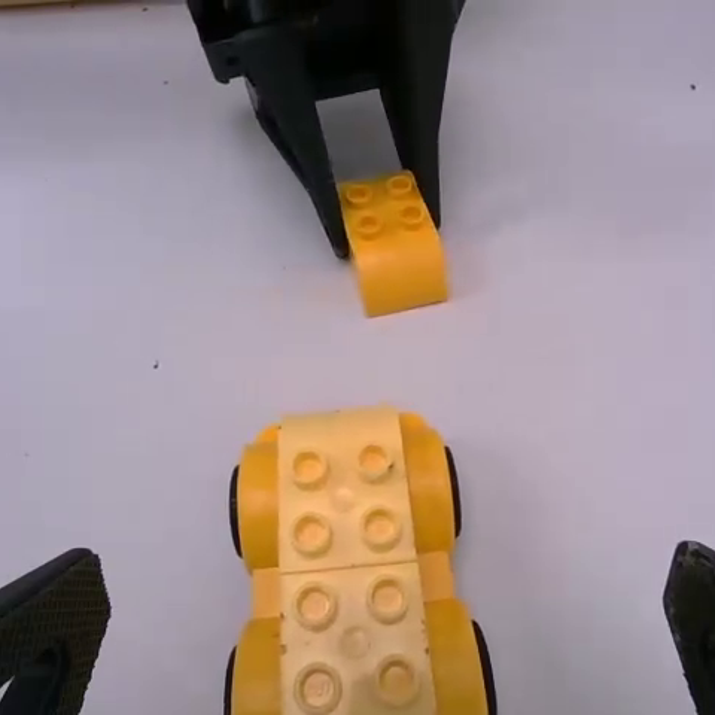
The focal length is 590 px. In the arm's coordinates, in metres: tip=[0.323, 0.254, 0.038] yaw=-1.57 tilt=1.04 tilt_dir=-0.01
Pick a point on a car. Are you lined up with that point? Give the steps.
Car: at (349, 559)
Where the gripper would land if lowered straight down: (382, 620)
Error right in the image: about -0.008 m
Error up in the image: about 0.013 m
Image right, in the arm's axes = (cos(yaw), sin(yaw)) = (cos(-1.57), sin(-1.57)) = (0.001, -1.000)
Image up, in the arm's axes = (-sin(yaw), cos(yaw)) = (1.000, 0.001)
Move = error right * image right + error up * image up = -0.008 * (0.001, -1.000) + 0.013 * (1.000, 0.001) = (0.013, 0.008) m
New position = tip + move = (0.323, 0.254) + (0.013, 0.008) = (0.336, 0.262) m
Length of the move = sqrt(0.013^2 + 0.008^2) = 0.015 m
Lined up (within 0.02 m)? 0.015 < 0.02, so yes
